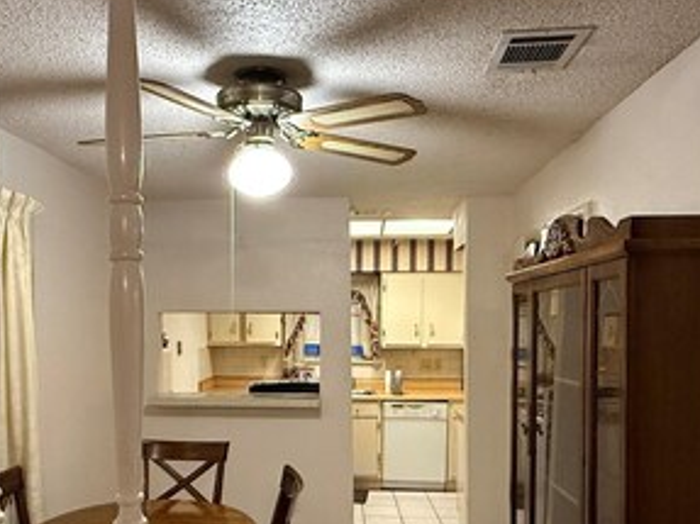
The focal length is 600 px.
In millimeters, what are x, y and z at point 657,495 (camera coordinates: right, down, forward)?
(735, 574, 1480)

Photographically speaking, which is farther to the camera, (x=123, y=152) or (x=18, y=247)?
(x=18, y=247)

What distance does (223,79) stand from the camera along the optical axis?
2.06 metres

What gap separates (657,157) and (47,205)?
268 cm

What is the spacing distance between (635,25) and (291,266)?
2621 mm

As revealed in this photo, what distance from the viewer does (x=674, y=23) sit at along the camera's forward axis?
1852mm

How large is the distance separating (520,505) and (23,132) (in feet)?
8.80

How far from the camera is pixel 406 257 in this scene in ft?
19.6

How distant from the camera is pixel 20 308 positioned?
2.48 m

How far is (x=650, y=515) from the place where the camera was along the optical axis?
1.48 metres

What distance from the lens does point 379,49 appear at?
6.31 feet

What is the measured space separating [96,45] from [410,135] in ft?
4.64

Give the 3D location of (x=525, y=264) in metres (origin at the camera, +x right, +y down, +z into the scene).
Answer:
(0.66, 0.02, 2.39)

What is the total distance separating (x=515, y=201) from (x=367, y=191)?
1.00 meters

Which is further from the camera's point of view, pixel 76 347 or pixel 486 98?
pixel 76 347

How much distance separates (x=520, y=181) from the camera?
3.79 m

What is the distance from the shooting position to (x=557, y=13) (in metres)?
1.77

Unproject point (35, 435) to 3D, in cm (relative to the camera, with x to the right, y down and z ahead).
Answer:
(-137, 75, 243)

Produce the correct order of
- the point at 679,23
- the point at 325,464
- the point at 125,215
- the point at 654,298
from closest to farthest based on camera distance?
1. the point at 125,215
2. the point at 654,298
3. the point at 679,23
4. the point at 325,464

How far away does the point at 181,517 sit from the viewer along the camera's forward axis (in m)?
2.47

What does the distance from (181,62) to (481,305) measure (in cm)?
275

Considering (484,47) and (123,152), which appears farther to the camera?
(484,47)

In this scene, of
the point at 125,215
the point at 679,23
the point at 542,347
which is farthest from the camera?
the point at 542,347
